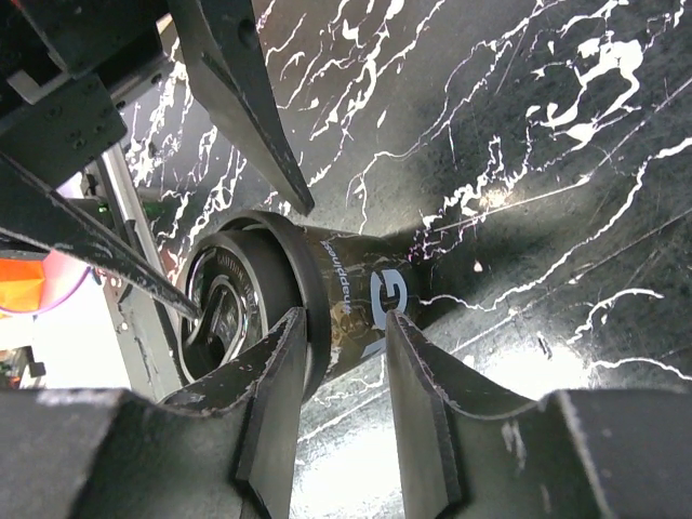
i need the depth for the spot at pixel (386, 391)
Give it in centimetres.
25.3 centimetres

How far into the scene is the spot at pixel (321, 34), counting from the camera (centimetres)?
27.3 centimetres

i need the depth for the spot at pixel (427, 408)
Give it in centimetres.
6.9 centimetres

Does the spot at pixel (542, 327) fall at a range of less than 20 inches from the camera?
yes

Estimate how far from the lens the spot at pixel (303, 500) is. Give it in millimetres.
310 millimetres

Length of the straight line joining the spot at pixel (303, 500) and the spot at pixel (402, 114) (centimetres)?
27.5 centimetres

